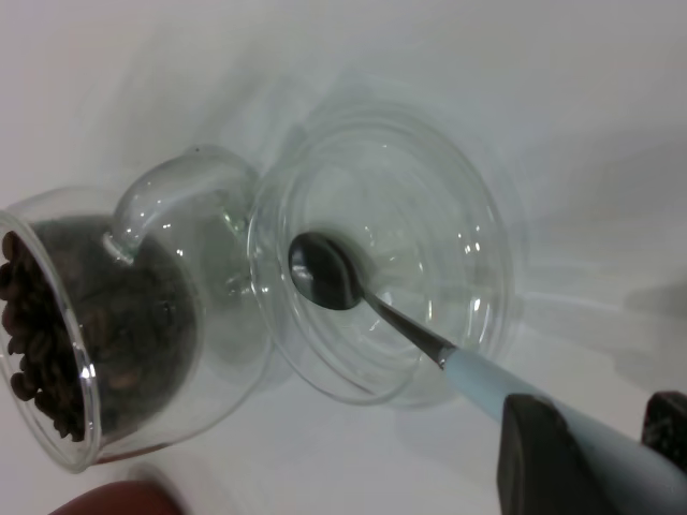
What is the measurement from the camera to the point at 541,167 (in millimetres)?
155

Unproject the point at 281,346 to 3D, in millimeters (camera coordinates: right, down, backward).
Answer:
(-21, 30, -236)

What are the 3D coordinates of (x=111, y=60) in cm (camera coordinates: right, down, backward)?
(-9.4, -8.4, -27.3)

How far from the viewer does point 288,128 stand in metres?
0.210

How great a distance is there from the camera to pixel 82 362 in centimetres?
17.1

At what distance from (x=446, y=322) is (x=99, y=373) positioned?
9.5cm

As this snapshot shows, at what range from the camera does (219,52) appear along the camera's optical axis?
0.224 m

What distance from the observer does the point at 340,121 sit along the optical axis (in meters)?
0.194

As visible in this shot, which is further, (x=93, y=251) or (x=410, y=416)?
(x=410, y=416)

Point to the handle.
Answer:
(505,388)

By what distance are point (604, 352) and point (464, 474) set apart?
0.063 meters

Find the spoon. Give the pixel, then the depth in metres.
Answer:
(325, 273), 0.200 metres

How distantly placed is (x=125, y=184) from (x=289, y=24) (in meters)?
0.127

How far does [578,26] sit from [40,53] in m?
0.266

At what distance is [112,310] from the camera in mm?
180

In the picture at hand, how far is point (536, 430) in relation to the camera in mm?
107

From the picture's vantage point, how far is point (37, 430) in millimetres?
222

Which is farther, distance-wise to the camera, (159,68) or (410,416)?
(159,68)

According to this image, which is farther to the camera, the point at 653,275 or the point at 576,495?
the point at 653,275
